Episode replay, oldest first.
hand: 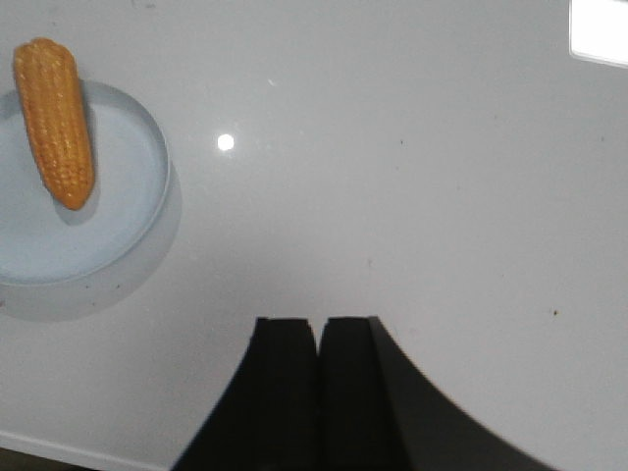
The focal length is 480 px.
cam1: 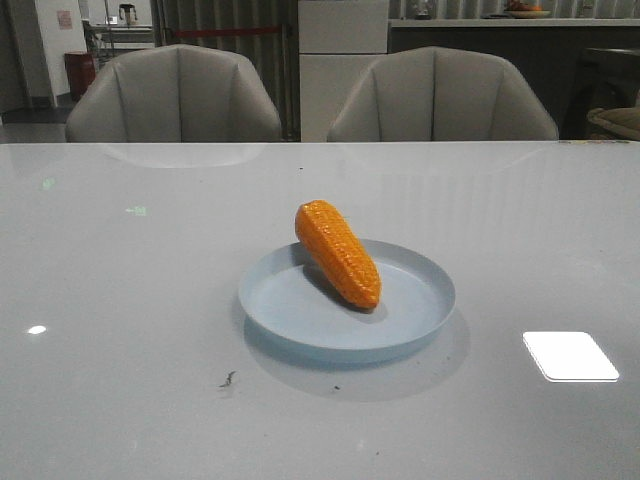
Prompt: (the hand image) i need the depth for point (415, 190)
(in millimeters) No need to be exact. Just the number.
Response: 421

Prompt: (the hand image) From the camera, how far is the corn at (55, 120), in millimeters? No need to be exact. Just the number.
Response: 378

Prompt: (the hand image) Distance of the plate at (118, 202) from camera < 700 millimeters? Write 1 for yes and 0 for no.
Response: 1

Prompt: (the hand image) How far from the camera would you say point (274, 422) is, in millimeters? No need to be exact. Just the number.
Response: 77

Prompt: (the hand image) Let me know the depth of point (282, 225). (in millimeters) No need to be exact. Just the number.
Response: 404

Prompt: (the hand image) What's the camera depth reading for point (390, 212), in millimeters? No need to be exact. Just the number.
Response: 412

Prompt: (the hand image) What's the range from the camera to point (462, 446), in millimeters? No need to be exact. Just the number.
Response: 69

